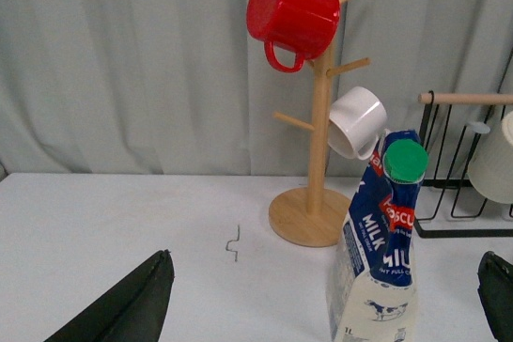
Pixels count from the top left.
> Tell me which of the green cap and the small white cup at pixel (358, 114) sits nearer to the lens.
Pretty sure it's the green cap.
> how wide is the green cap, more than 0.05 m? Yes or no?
no
